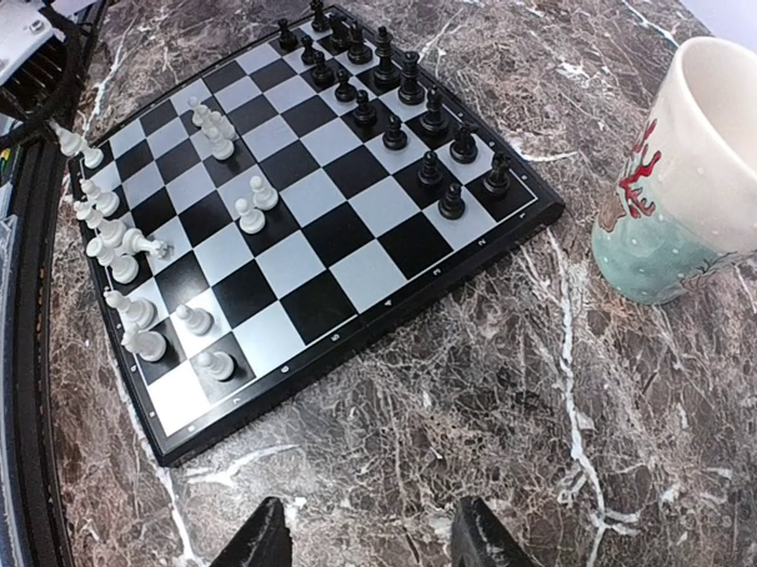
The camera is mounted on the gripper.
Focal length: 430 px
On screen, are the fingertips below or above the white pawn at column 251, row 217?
Below.
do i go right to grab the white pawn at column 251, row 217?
No.
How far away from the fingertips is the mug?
16.4 centimetres.
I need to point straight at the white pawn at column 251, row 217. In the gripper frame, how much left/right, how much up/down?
Left: 7.1 centimetres, up: 2.6 centimetres.
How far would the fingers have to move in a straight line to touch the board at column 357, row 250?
16.7 centimetres.
